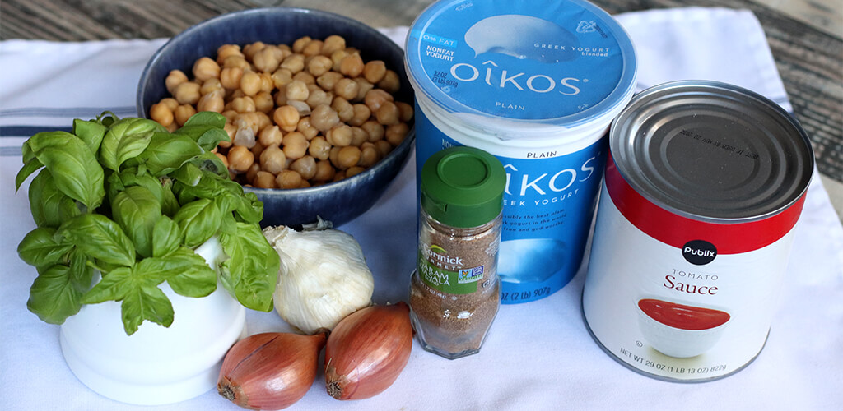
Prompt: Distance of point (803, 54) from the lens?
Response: 907 millimetres

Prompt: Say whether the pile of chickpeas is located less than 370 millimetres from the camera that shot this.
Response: No

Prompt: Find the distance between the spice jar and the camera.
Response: 616 millimetres

